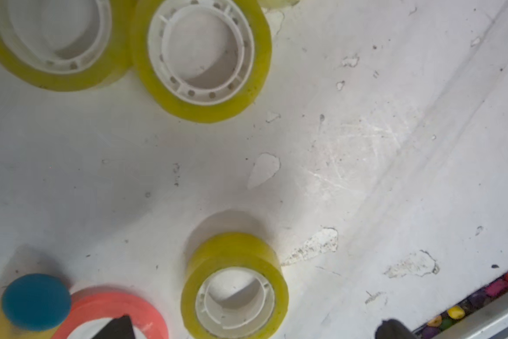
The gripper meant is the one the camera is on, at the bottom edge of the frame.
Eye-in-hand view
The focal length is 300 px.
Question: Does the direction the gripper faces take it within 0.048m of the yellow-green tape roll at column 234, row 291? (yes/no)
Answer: yes

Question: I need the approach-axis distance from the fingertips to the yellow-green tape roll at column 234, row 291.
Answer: 45mm

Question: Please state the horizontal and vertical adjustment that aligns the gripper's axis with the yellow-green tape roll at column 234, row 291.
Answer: left: 13mm; down: 32mm

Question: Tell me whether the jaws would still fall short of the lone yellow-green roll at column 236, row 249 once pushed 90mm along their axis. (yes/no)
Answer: no

